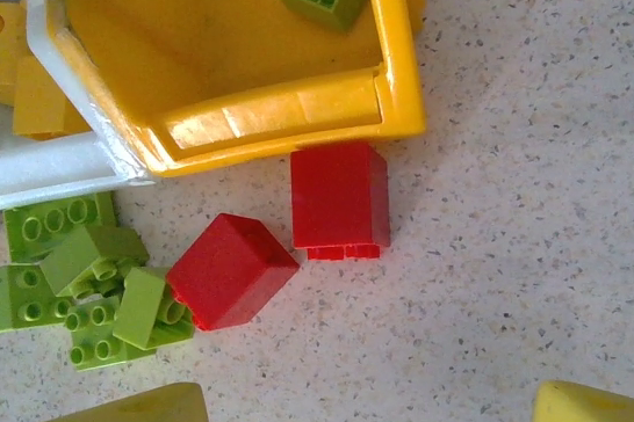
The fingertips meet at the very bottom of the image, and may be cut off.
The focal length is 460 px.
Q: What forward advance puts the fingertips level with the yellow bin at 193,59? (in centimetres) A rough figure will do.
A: 17 cm
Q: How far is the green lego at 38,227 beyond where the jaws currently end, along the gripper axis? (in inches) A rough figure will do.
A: 6 in
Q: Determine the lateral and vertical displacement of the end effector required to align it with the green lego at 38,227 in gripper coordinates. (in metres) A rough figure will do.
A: left 0.18 m; down 0.03 m
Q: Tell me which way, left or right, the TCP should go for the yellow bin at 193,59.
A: left
